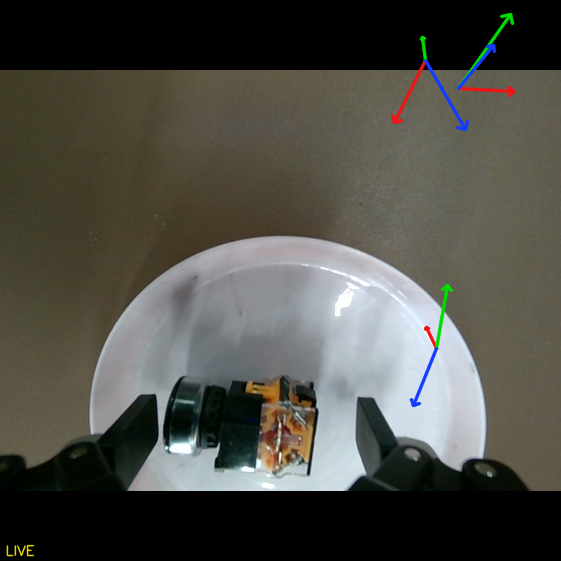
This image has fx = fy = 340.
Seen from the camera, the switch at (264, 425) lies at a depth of 5.8 inches.
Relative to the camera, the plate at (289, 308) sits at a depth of 6.5 inches.
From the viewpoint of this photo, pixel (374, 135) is 6.1 inches away.
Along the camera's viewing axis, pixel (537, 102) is 5.9 inches out.
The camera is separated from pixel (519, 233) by 6.3 inches.
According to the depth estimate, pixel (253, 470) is 5.8 inches from the camera.
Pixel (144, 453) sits 5.4 inches from the camera.
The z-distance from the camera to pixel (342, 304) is 6.4 inches.
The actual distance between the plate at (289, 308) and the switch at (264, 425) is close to 2.1 inches.
